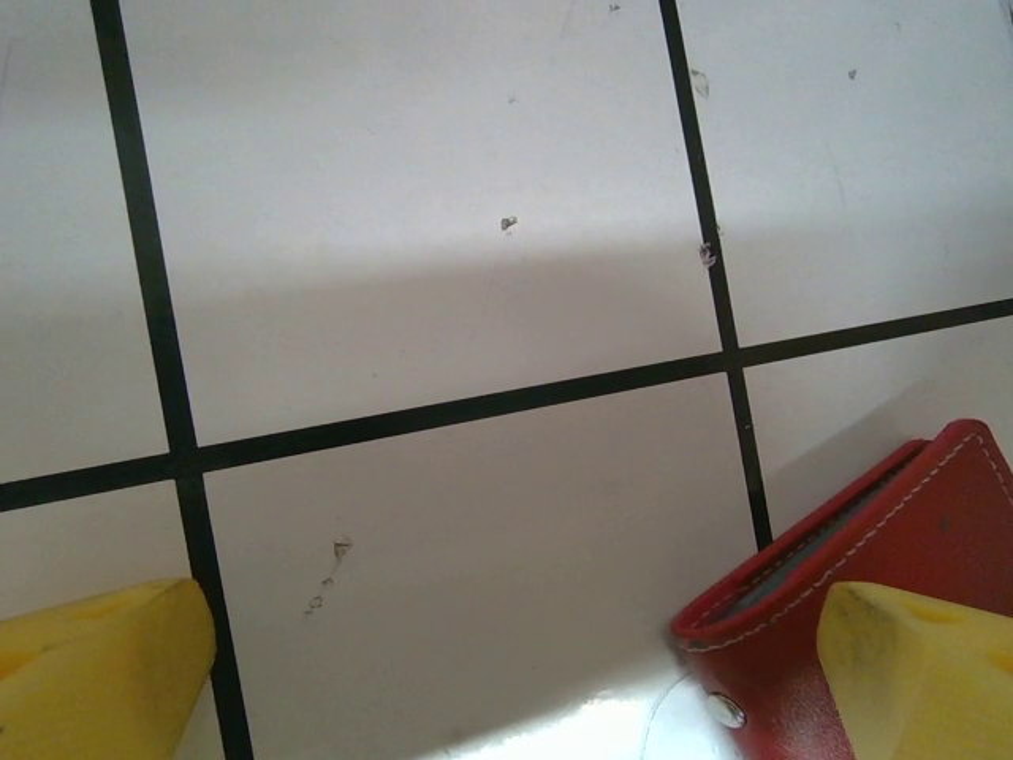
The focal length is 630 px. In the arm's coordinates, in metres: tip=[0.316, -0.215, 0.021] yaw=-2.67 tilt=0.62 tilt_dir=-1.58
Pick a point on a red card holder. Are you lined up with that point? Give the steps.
Red card holder: pixel (923, 526)
Spot straight below the gripper: (485, 589)
Offset right in the picture ≈ 0.082 m
Offset up in the picture ≈ 0.010 m
Picture right, in the arm's axes = (cos(yaw), sin(yaw)) = (cos(-2.67), sin(-2.67)) = (-0.891, -0.454)
Picture up, in the arm's axes = (-sin(yaw), cos(yaw)) = (0.454, -0.891)
Move = offset right · picture right + offset up · picture up = 0.082 · (-0.891, -0.454) + 0.010 · (0.454, -0.891) = (-0.069, -0.046) m
New position = tip + move = (0.316, -0.215) + (-0.069, -0.046) = (0.247, -0.261) m
Length of the move = √((-0.069)² + (-0.046)²) = 0.083 m
Lined up (within 0.02 m)? 0.083 ≥ 0.02, so no
